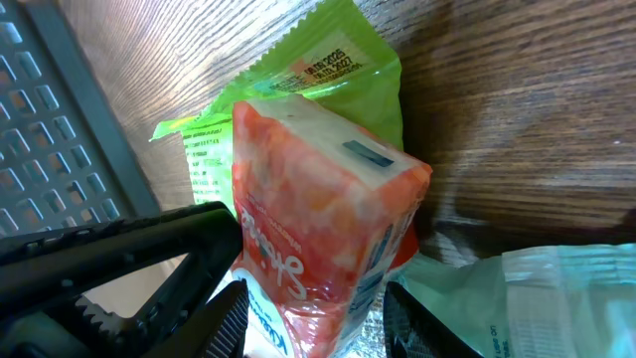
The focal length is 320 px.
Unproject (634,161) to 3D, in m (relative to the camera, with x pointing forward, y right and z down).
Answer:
(0.065, 0.065, -0.003)

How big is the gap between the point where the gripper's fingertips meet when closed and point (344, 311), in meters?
0.019

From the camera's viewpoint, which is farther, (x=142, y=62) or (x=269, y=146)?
(x=142, y=62)

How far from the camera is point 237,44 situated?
14.5 centimetres

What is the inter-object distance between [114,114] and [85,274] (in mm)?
365

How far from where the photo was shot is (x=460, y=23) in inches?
3.00

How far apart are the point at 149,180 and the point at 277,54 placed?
0.385 m

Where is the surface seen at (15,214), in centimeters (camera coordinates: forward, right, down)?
(33.9, -31.8, 3.8)

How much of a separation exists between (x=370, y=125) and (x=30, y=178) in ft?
1.354

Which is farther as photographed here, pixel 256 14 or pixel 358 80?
pixel 256 14

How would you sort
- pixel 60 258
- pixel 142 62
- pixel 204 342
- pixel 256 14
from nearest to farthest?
pixel 204 342 → pixel 60 258 → pixel 256 14 → pixel 142 62

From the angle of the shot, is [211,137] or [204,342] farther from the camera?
[211,137]

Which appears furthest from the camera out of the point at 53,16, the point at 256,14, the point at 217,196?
the point at 53,16

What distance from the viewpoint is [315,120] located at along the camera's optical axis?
0.084 metres

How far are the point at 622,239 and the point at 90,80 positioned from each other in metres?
0.482

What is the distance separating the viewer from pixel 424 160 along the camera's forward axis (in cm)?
10.0

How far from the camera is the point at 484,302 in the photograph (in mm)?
81

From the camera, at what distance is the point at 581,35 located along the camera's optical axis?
0.062 meters

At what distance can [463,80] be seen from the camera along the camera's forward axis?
0.081 meters

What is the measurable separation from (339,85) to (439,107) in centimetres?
2.9

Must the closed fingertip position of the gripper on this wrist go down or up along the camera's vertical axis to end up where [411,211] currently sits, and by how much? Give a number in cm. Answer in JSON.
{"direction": "up", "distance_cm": 2.7}

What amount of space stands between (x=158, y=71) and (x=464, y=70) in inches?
8.43

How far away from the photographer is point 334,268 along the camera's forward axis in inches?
2.75

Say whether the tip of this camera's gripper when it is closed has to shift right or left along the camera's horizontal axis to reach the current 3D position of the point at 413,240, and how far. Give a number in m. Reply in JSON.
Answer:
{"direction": "right", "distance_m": 0.034}

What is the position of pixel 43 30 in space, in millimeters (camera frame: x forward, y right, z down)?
(355, -302, -164)

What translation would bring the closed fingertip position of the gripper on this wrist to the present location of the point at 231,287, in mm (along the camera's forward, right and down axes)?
(-10, -22, -6)

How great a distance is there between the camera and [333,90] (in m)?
0.092
